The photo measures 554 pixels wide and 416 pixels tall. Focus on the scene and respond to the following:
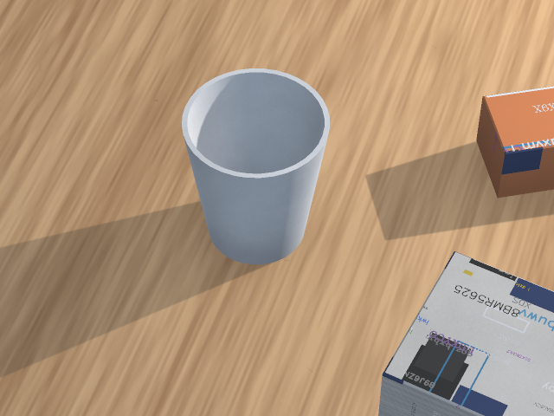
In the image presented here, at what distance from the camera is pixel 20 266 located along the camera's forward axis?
3.117 feet

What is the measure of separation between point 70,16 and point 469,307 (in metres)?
0.483

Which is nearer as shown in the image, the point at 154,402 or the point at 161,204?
the point at 154,402

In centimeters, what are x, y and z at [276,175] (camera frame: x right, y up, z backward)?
(0.0, 1.7, -87.6)

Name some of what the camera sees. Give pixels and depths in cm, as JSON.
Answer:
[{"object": "cup", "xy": [255, 140], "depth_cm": 95.7}]

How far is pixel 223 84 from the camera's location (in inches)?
36.35

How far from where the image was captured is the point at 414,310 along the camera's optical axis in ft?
3.056

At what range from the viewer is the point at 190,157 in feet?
2.945

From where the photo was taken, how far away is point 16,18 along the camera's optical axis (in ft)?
3.541

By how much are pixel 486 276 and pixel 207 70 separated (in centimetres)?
40.0

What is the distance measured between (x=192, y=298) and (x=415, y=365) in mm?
293

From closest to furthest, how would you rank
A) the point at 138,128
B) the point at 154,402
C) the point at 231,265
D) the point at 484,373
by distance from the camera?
the point at 484,373 < the point at 154,402 < the point at 231,265 < the point at 138,128

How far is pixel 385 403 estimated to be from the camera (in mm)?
675

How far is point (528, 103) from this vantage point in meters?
0.978

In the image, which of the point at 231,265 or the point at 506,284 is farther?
the point at 231,265

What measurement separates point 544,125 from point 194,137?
0.208m

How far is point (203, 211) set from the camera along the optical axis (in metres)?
0.942

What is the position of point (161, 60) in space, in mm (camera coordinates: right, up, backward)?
(-74, 94, -1056)
